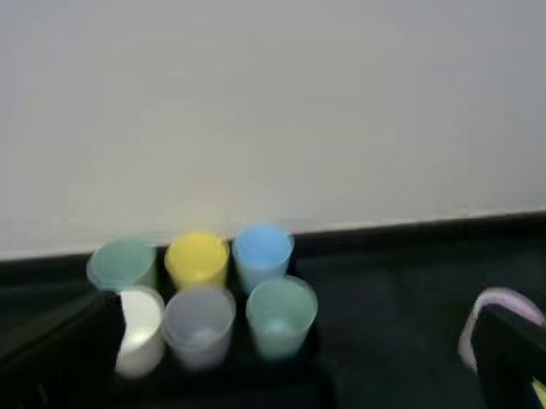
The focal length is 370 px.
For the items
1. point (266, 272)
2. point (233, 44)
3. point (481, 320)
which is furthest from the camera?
point (266, 272)

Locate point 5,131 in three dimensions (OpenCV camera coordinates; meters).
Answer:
(-0.283, -0.078, 0.391)

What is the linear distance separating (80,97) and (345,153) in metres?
0.306

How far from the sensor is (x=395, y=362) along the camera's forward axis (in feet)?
1.521

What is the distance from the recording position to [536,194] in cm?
56.9

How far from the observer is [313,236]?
56.4 cm

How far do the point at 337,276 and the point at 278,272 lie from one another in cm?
13.9

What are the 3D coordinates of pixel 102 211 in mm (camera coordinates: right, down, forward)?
(-216, 9, 472)

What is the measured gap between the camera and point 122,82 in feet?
1.237

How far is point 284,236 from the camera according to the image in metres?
0.505

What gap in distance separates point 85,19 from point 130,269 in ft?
0.933

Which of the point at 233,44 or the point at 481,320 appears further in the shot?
the point at 233,44

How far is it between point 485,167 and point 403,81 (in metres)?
0.203

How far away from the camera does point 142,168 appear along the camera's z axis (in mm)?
440

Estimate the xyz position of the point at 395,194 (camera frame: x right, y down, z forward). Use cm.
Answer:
(17.5, -1.4, 52.5)

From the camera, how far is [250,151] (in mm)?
445

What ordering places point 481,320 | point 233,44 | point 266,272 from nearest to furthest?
point 481,320, point 233,44, point 266,272

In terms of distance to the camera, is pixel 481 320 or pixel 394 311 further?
pixel 394 311

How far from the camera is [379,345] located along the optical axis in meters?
0.481

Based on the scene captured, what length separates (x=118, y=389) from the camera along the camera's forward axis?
0.392 metres

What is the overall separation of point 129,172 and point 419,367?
0.432 metres

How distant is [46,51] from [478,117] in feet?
1.609

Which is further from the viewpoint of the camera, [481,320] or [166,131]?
[166,131]
